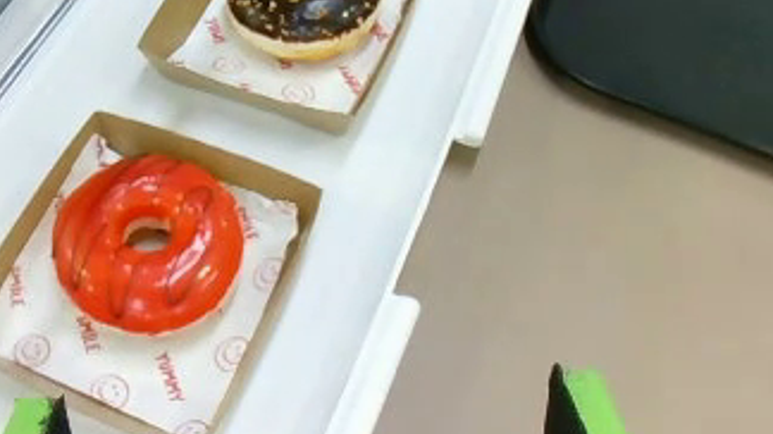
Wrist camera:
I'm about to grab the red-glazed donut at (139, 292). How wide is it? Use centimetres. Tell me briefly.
A grasp on the red-glazed donut at (139, 292) requires a jaw opening of about 9.1 cm.

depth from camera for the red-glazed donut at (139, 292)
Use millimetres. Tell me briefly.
Looking through the camera, the red-glazed donut at (139, 292) is about 390 mm away.

